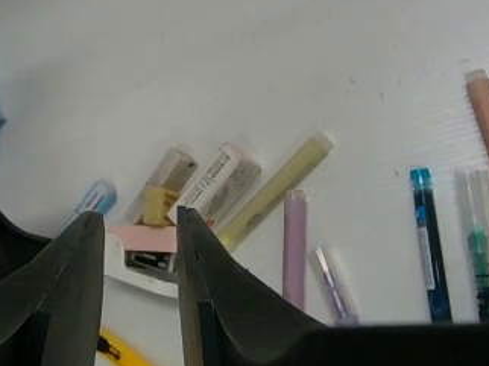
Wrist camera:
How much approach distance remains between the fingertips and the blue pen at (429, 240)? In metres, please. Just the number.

0.068

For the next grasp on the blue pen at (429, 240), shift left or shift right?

right

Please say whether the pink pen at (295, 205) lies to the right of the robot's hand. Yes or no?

Yes

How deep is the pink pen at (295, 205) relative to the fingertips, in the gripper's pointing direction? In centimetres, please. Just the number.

10.6

